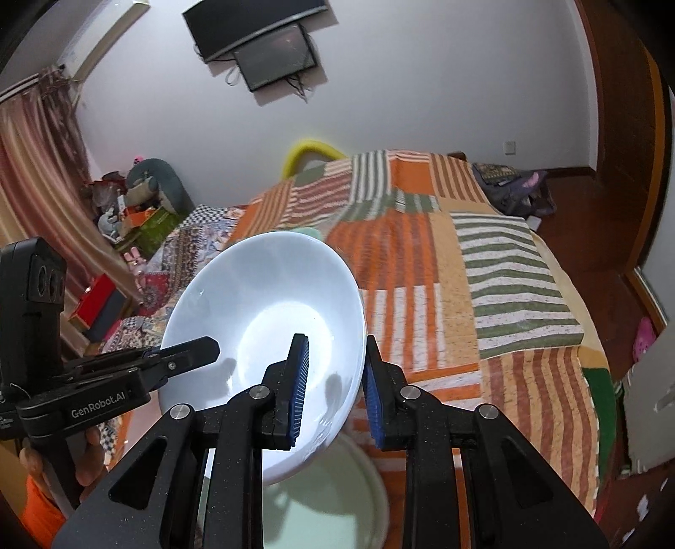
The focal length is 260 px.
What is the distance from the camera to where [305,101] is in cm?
117.9

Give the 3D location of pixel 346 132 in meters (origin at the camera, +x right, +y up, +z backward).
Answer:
(0.091, 0.831, -1.301)

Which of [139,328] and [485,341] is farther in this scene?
[139,328]

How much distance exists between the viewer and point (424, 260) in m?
0.322

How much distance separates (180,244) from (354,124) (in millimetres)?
1088

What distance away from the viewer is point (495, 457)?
0.046 m

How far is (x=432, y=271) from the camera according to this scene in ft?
1.001

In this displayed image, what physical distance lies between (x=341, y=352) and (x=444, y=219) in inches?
11.64

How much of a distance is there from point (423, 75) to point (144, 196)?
186.3cm

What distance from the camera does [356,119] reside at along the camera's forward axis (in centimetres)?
124.4

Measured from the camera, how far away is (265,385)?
3.35 inches

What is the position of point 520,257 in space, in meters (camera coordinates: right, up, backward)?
(0.237, 0.029, -0.263)

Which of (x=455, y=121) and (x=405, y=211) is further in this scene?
(x=455, y=121)

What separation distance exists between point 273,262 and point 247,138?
1.509 m

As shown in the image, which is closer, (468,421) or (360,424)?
(468,421)

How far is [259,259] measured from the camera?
0.567 feet

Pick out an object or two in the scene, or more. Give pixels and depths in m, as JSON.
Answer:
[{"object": "bowl", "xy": [261, 321], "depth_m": 0.177}, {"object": "plate", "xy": [337, 498], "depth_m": 0.164}]

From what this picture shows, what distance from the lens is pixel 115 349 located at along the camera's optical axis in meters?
0.673
